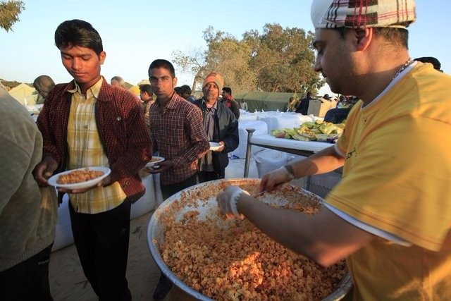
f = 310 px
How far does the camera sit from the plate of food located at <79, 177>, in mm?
approx. 1232 mm

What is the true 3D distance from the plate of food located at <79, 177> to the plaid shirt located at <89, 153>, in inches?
approx. 7.2 in

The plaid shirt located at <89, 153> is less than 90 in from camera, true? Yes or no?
yes

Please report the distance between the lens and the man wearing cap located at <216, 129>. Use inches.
approx. 98.0 in

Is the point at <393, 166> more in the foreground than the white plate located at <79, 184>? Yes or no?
yes

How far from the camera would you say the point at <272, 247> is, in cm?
approx. 106.1 cm

